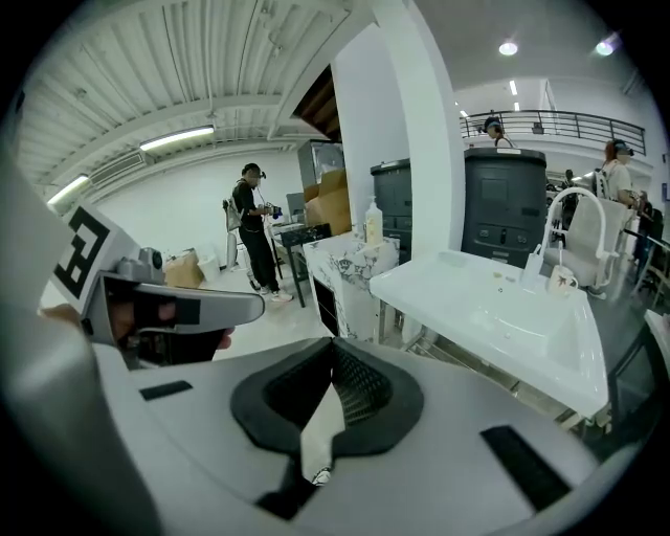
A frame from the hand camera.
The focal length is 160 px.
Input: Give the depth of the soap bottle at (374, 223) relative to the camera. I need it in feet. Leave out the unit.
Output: 3.1
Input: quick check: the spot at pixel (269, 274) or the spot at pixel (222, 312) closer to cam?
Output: spot at pixel (222, 312)
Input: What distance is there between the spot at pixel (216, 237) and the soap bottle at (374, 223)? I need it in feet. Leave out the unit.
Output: 11.9
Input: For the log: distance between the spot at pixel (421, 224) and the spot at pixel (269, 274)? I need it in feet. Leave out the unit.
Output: 5.6
